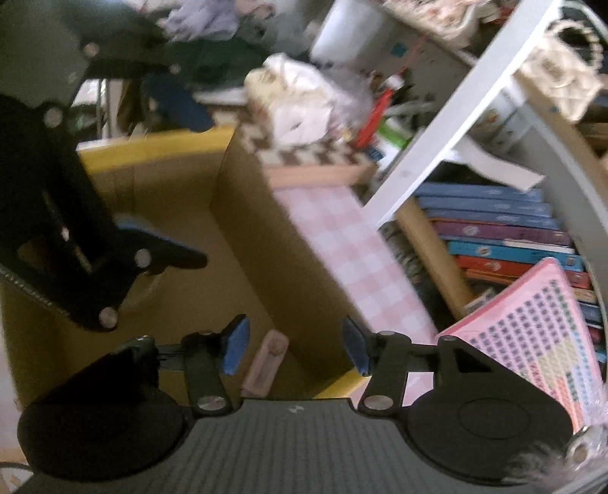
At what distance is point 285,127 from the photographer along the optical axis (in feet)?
1.186

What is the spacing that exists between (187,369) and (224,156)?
240 millimetres

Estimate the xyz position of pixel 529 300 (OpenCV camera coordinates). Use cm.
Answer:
(31.3, 6.3, 27.6)

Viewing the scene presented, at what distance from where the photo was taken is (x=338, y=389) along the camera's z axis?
0.517 feet

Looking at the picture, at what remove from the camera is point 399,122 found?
48.2 centimetres

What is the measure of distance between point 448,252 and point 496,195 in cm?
12.9

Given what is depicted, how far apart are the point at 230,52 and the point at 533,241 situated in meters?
0.587

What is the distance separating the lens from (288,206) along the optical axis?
394 mm

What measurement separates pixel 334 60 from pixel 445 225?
1.636 feet

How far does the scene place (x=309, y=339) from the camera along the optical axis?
236mm

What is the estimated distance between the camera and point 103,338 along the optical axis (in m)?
0.209

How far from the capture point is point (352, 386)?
0.509 feet

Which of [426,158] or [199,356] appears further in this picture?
[426,158]

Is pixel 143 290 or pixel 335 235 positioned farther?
pixel 335 235

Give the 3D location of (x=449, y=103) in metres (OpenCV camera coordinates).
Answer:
(0.205, -0.195, 0.294)

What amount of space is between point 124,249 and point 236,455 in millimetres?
79

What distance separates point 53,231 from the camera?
0.061 m

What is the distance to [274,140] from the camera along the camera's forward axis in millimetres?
373

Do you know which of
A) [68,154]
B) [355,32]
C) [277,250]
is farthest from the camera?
[355,32]

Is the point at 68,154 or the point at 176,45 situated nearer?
the point at 68,154

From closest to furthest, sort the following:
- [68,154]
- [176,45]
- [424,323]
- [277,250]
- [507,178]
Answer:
1. [68,154]
2. [277,250]
3. [507,178]
4. [424,323]
5. [176,45]

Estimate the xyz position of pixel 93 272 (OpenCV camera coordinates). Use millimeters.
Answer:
(-64, 6, 75)

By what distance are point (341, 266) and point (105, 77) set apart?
33.1cm
